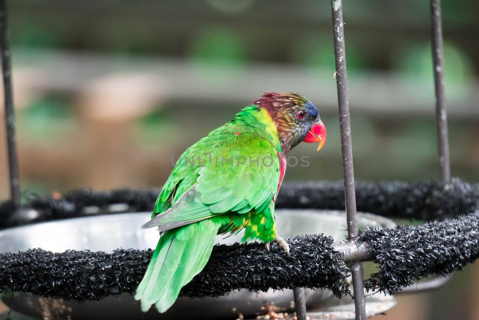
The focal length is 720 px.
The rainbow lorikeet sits 60.4 cm from the camera.
